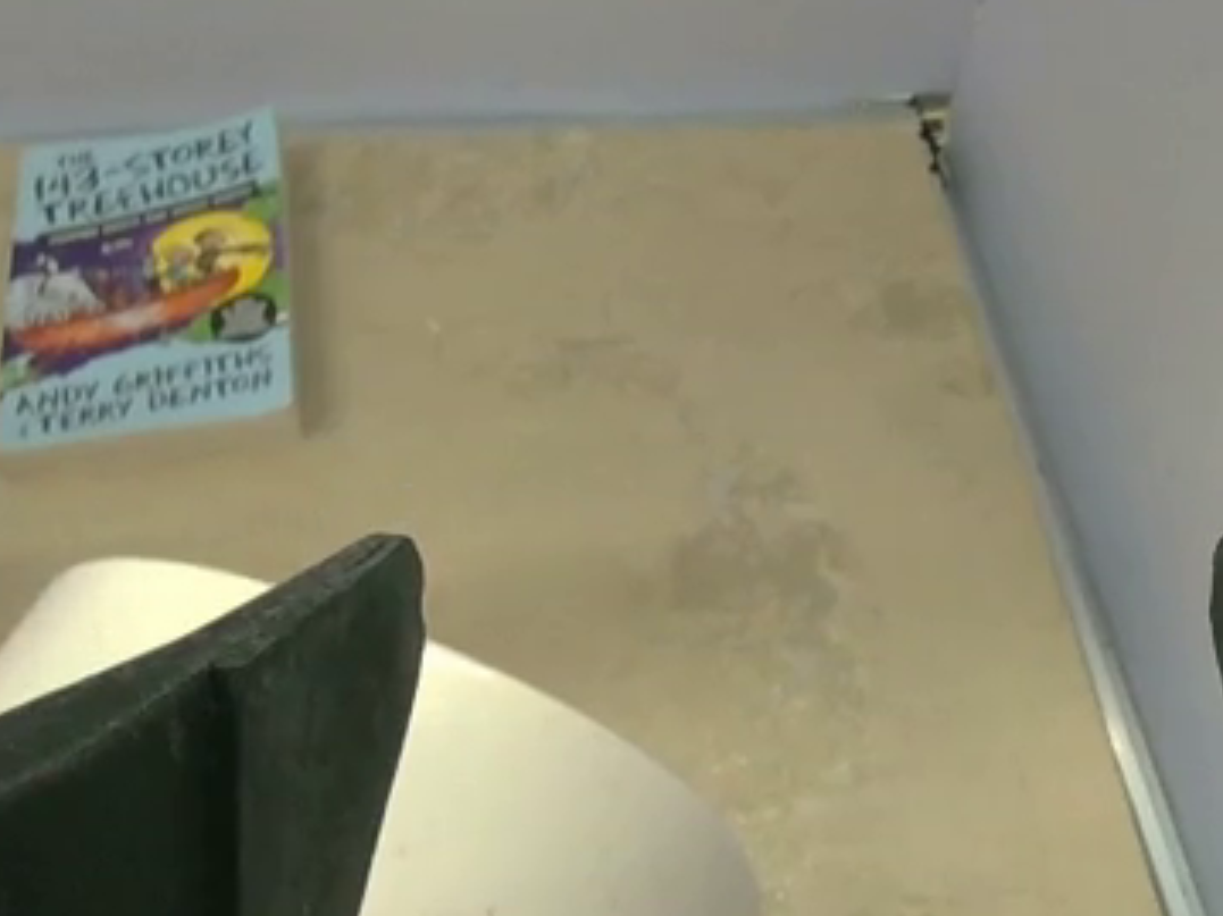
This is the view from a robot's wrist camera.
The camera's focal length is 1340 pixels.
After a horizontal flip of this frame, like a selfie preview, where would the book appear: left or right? right
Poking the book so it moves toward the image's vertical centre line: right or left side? left
